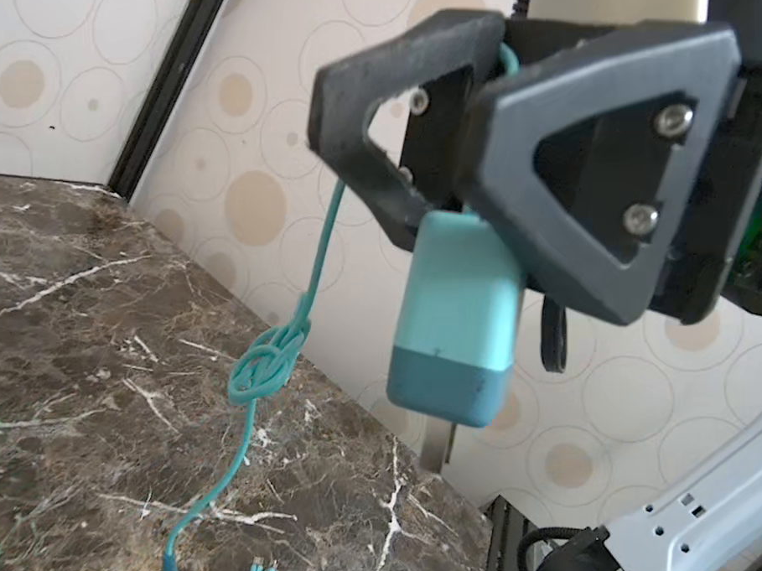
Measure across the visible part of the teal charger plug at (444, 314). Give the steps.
True size ≈ 2.7 cm
Opposite edges: (401, 304), (515, 331)
Size in the image = √((515 − 401)² + (331 − 304)²) = 117 px
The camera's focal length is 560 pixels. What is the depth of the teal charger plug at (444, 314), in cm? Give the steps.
Distance from the camera = focal length × true size ÷ size in the image = 560 × 2.7 ÷ 117 = 12.9 cm
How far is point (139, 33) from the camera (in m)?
0.773
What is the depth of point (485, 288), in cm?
12.9
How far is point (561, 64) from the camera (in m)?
0.106
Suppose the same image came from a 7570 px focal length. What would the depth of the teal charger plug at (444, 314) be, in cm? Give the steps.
Distance from the camera = focal length × true size ÷ size in the image = 7570 × 2.7 ÷ 117 = 174.7 cm
